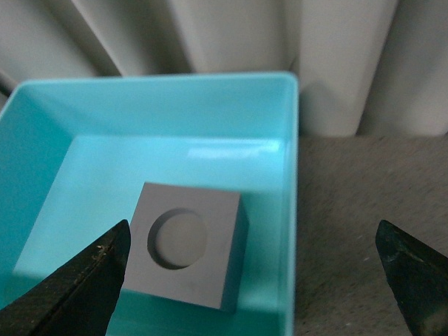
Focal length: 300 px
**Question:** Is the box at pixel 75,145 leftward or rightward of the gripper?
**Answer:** left

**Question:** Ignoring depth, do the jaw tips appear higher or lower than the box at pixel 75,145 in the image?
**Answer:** lower

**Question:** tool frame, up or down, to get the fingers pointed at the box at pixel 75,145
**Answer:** down

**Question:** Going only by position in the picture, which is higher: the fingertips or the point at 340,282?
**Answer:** the fingertips

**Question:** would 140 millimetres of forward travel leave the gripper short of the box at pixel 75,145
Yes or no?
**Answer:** yes

